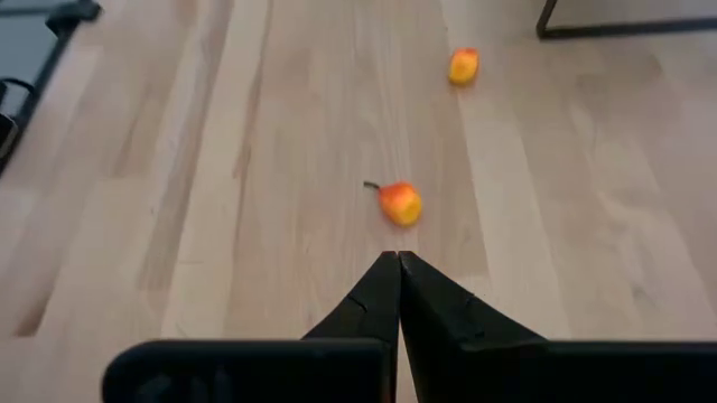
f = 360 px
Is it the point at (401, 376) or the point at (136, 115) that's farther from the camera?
The point at (136, 115)

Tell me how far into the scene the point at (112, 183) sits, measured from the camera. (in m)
0.313 meters

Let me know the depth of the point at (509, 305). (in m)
0.245 meters

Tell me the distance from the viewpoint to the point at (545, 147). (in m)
0.300 meters

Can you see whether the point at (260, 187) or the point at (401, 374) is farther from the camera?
The point at (260, 187)

